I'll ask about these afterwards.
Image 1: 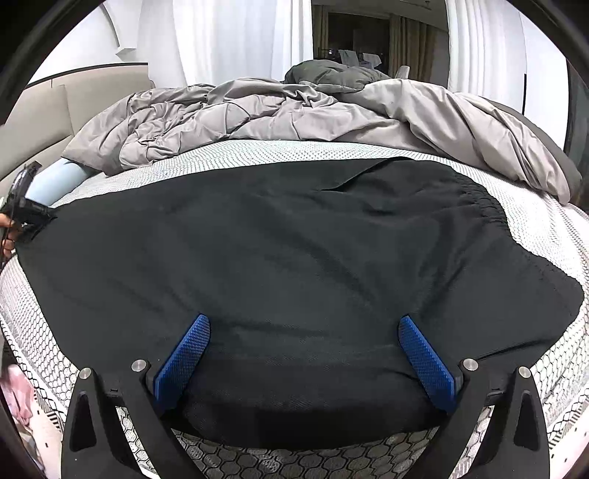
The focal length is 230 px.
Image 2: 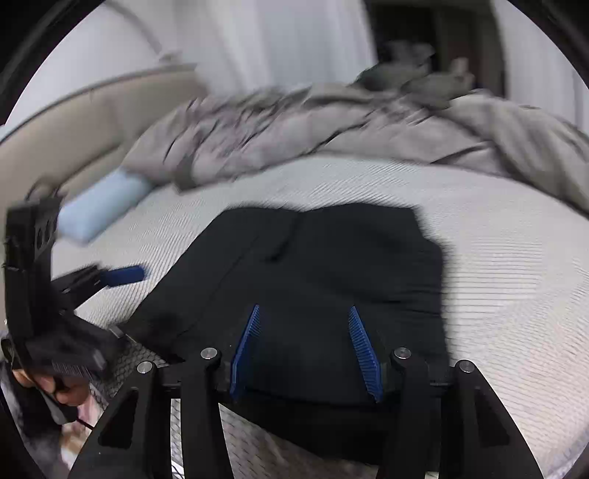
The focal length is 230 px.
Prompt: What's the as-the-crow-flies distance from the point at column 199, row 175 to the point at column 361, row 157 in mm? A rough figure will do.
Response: ~490 millimeters

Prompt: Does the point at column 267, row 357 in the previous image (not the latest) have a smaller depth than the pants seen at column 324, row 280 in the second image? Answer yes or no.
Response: Yes

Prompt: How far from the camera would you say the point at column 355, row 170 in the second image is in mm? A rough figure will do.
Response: ~505 millimeters

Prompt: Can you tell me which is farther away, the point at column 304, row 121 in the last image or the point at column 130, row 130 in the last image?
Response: The point at column 130, row 130 in the last image

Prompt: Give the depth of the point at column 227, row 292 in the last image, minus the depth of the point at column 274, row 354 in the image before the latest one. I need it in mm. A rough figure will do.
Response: 119 millimeters

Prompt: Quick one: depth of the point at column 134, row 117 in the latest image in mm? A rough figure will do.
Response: ~1078 millimeters

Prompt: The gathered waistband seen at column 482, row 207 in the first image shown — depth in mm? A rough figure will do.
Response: ~155 millimeters

